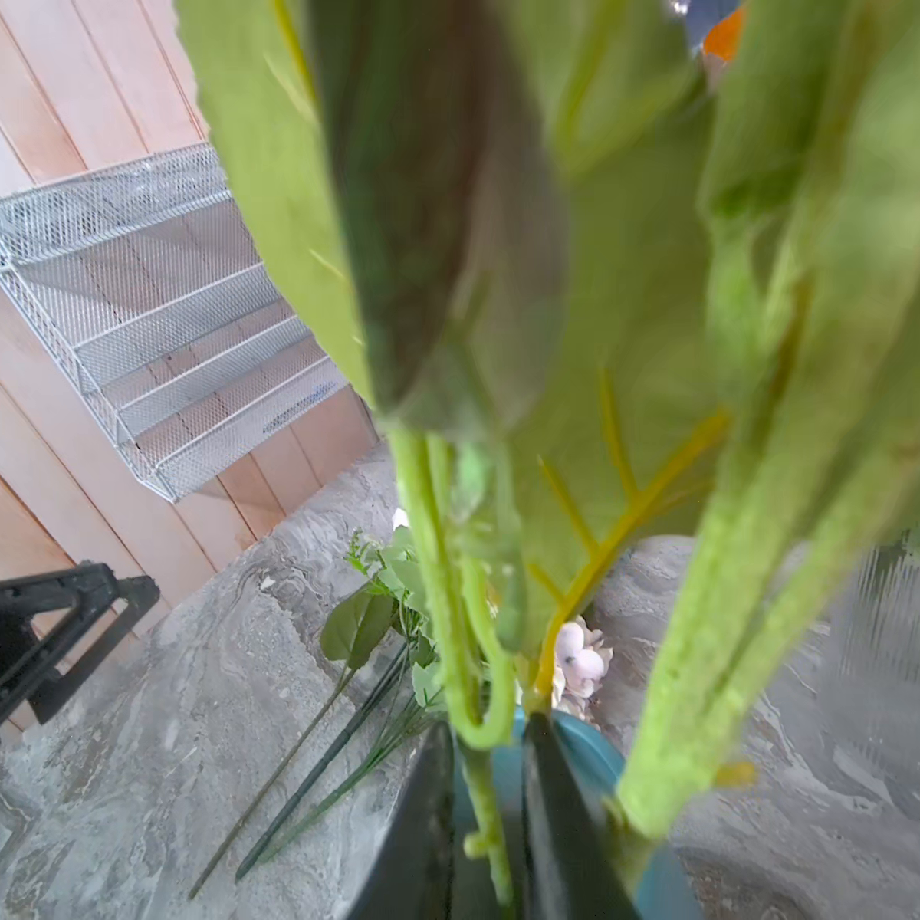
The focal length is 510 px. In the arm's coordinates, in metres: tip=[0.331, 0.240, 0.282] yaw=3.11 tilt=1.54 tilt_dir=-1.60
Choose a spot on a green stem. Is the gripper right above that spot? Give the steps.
Green stem: pixel (489, 796)
Where the gripper would land: (478, 744)
Offset right in the image: about 0.002 m
Offset up in the image: about -0.012 m
Image right, in the arm's axes = (cos(yaw), sin(yaw)) = (cos(3.11), sin(3.11)) = (-1.000, 0.032)
Image up, in the arm's axes = (-sin(yaw), cos(yaw)) = (-0.032, -1.000)
Move = offset right * image right + offset up * image up = 0.002 * (-1.000, 0.032) + (-0.012) * (-0.032, -1.000) = (-0.002, 0.012) m
Goal = tip + move = (0.331, 0.240) + (-0.002, 0.012) = (0.329, 0.252) m
Distance to move = sqrt((-0.002)^2 + 0.012^2) = 0.012 m
Lined up (within 0.02 m)? 0.012 < 0.02, so yes
